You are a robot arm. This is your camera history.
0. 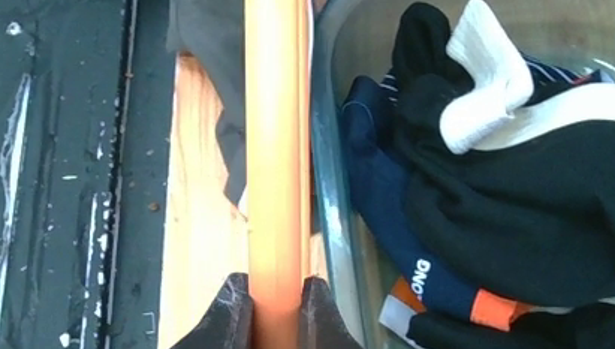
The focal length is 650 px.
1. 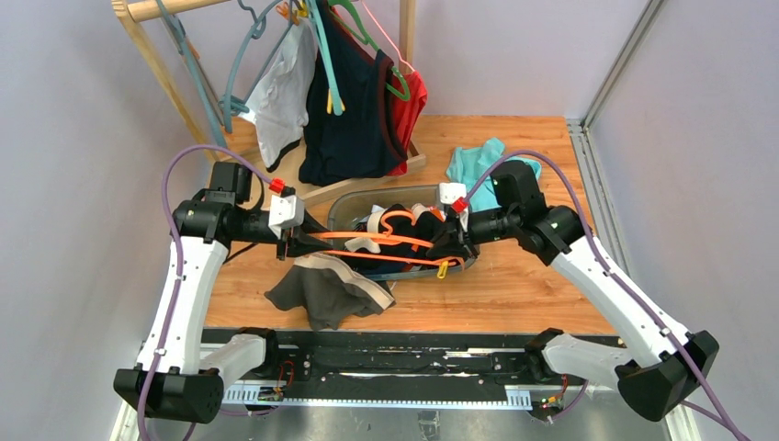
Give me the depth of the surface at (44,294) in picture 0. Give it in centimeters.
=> ~39.7 centimeters.
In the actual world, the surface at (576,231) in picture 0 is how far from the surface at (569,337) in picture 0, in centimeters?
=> ~5.4 centimeters.
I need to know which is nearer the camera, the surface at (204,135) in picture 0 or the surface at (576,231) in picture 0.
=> The surface at (576,231) in picture 0.
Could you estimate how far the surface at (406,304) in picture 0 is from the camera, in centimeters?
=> ~36.8 centimeters.
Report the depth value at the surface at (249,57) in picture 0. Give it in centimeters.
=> ~12.2 centimeters.
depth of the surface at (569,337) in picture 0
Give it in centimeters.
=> ~30.8 centimeters.
